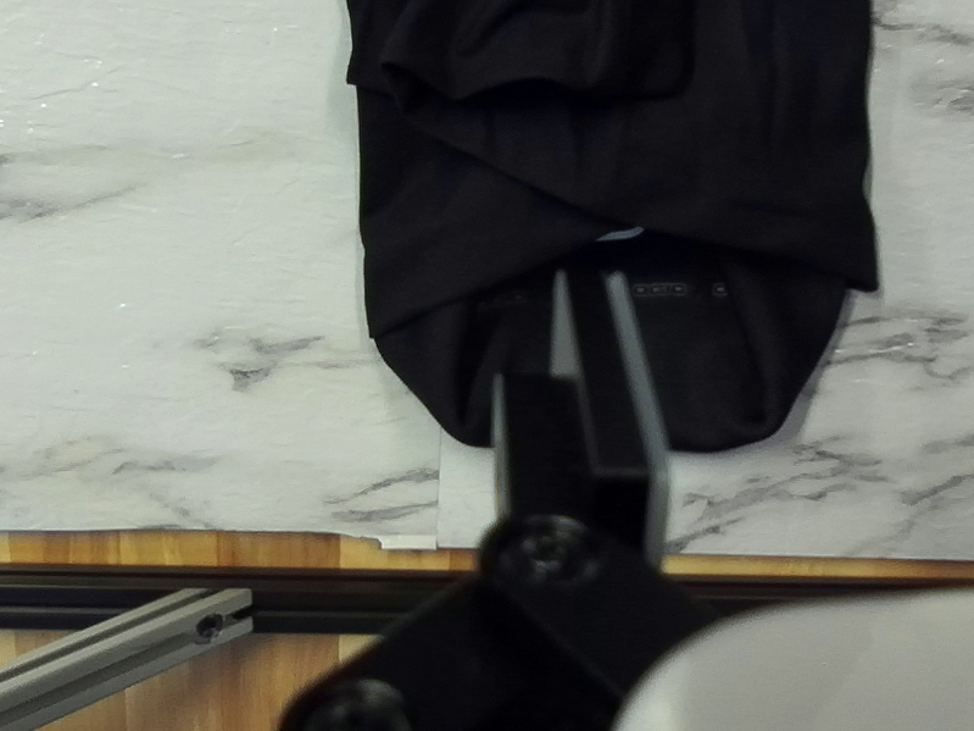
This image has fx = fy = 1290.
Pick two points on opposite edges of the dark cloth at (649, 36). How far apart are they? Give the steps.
Real size ≈ 18.6 cm
Endpoints: (353, 49), (868, 28)
Apparent size = sqrt((868 - 353)^2 + (49 - 28)^2) = 515 px
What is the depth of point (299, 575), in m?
0.530
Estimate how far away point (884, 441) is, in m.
0.520
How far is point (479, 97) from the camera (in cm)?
44.5
